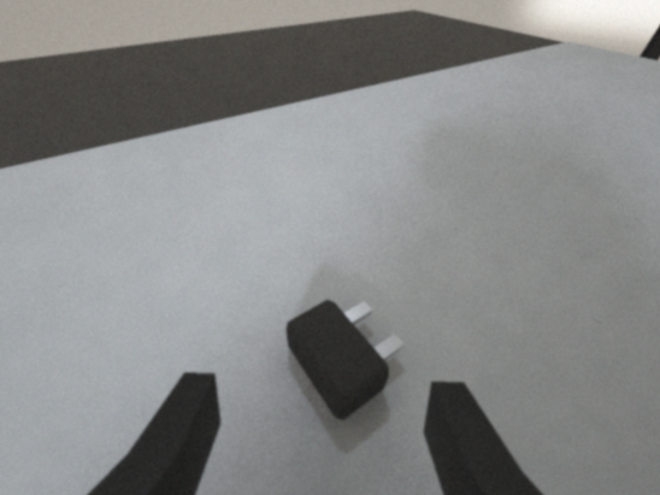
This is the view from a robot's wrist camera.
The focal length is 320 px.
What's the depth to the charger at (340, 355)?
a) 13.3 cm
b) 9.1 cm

a

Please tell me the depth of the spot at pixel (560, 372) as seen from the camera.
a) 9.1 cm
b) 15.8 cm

b

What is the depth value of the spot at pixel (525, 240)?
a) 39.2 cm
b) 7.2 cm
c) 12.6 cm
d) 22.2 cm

d

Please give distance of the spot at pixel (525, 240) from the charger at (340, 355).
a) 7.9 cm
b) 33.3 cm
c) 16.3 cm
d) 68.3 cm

c

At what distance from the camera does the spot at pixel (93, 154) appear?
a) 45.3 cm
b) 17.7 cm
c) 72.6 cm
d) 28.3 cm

d

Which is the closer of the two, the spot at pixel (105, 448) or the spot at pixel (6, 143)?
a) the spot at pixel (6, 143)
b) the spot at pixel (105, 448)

b

